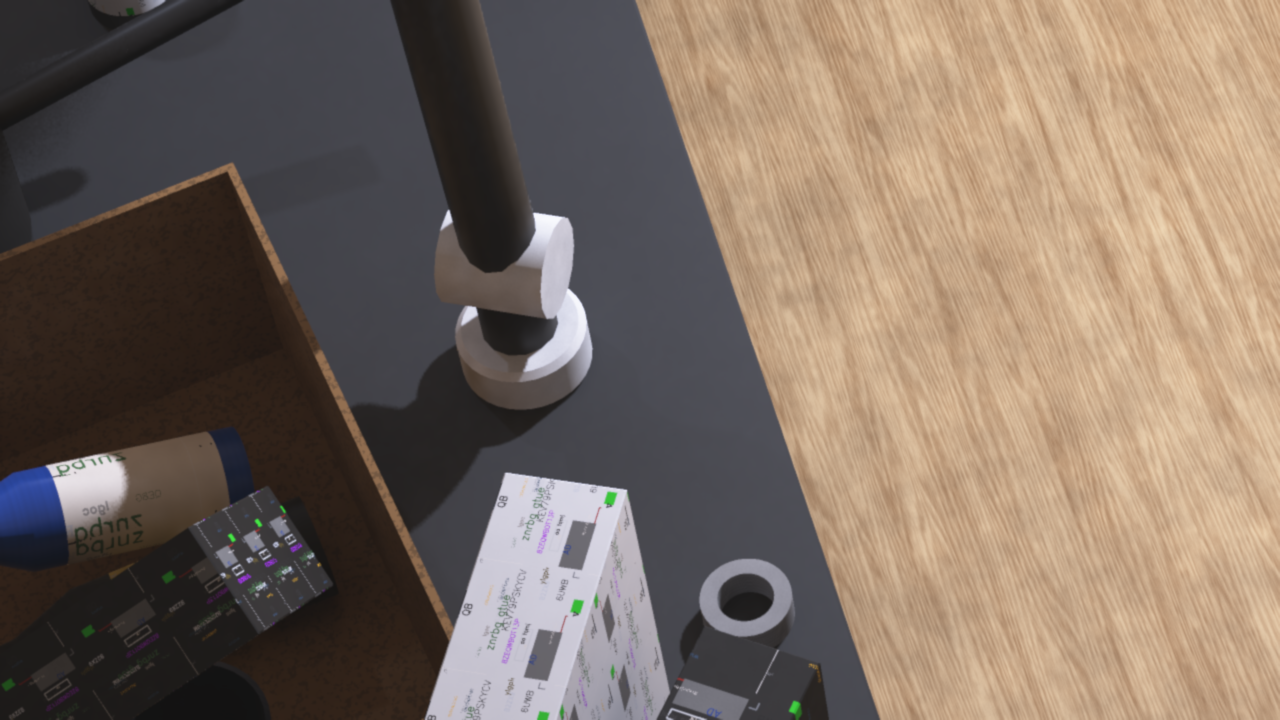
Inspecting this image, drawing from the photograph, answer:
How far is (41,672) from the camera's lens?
6.681 ft

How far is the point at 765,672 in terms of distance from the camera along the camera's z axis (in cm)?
201.8

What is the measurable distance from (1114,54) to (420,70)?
1.26 meters

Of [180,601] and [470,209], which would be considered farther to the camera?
[470,209]

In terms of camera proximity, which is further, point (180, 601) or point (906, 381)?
point (906, 381)

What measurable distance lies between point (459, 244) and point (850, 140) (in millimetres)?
1027

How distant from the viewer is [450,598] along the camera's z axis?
2325mm

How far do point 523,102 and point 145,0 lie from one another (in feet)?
0.84

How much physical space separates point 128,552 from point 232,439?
10.5 centimetres

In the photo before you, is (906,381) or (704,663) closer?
(704,663)

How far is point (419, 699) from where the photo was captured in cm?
228.3

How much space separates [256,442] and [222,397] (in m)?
0.04

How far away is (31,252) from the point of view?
90.42 inches

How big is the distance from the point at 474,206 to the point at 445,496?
0.20 m

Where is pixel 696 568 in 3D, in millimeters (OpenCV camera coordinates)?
(32, 118, 2317)

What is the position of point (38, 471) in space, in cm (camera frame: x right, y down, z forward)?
(-33.6, 6.2, 229.2)

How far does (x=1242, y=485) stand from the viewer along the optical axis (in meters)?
3.06

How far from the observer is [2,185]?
8.062 feet

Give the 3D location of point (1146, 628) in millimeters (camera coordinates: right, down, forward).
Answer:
(370, 196, 2991)

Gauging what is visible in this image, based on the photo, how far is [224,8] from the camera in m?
2.47

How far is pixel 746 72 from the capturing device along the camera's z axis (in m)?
3.36

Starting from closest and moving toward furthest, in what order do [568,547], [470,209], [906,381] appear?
[568,547], [470,209], [906,381]

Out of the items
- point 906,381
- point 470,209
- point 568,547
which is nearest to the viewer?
point 568,547
